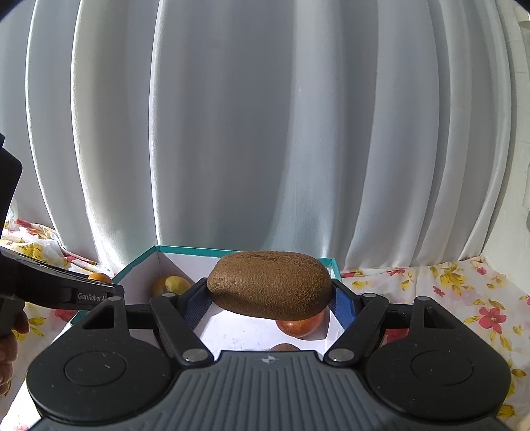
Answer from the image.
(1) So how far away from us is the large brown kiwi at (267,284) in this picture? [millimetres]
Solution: 116
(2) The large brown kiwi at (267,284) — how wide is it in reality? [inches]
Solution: 1.4
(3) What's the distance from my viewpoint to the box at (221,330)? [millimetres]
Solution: 340
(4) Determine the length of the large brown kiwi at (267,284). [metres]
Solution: 0.064
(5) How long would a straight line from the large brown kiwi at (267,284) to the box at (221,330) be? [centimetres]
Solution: 26.8
